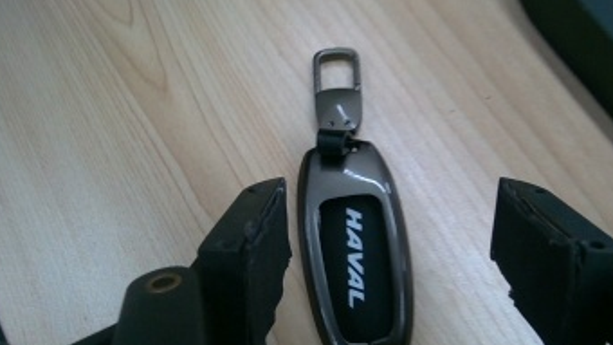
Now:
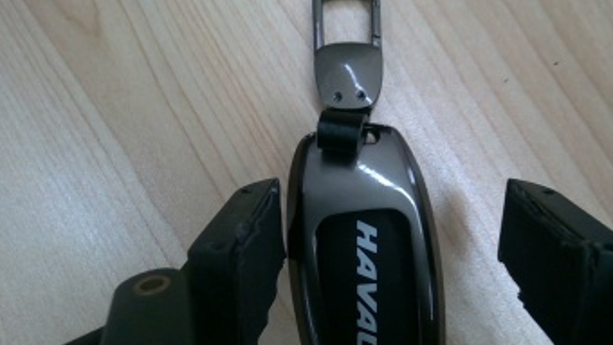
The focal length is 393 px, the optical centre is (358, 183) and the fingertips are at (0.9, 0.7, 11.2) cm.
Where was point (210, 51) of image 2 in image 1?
[242, 98]
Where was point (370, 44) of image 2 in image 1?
[353, 89]
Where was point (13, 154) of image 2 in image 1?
[104, 172]
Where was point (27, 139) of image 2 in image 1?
[114, 162]
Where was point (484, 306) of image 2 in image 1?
[445, 274]
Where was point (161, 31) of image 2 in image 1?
[208, 86]
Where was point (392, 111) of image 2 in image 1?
[370, 134]
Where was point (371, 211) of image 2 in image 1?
[355, 197]
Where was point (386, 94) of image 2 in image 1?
[366, 123]
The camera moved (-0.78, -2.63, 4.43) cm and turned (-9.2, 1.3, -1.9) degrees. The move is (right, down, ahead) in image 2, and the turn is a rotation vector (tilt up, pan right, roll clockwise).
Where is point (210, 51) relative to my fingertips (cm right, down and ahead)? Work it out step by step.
Match in image 1: (242, 98)
Lens distortion: small
With the camera's turn undone = (242, 98) rotated by (9.2, -1.3, 1.9) degrees = (230, 24)
Disparity in y = 24 − 51 = -27 px
Pixels from centre = 24 − 183 = -159 px
Depth = (focal length × move down − pixels from centre × move ahead) ÷ disparity = (393 × (-2.63) − (-159) × 4.43) ÷ (-27) = (-1033.59 − (-704.37)) ÷ (-27) = -329.22 ÷ (-27) = 12.2 cm
Right of the camera = (x − centre x) × depth ÷ focal length = (210 − 358) × 12.2 ÷ 393 = -4.6 cm
Down from the camera = (y − centre y) × depth ÷ focal length = (51 − 183) × 12.2 ÷ 393 = -4.1 cm
Offset = (right, down, depth) − fingertips = (-4.6, -4.1, 12.2) − (0.9, 0.7, 11.2) = (-5.5, -4.8, 1.0) cm
Between the fingers? no
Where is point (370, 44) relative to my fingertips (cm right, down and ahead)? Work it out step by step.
Match in image 1: (353, 89)
Lens distortion: small
With the camera's turn undone = (353, 89) rotated by (9.2, -1.3, 1.9) degrees = (348, 19)
Disparity in y = 19 − 44 = -25 px
Pixels from centre = 19 − 183 = -164 px
Depth = (focal length × move down − pixels from centre × move ahead) ÷ disparity = (393 × (-2.63) − (-164) × 4.43) ÷ (-25) = (-1033.59 − (-726.52)) ÷ (-25) = -307.07 ÷ (-25) = 12.3 cm
Right of the camera = (x − centre x) × depth ÷ focal length = (370 − 358) × 12.3 ÷ 393 = 0.4 cm
Down from the camera = (y − centre y) × depth ÷ focal length = (44 − 183) × 12.3 ÷ 393 = -4.4 cm
Offset = (right, down, depth) − fingertips = (0.4, -4.4, 12.3) − (0.9, 0.7, 11.2) = (-0.5, -5.1, 1.1) cm
Between the fingers? no
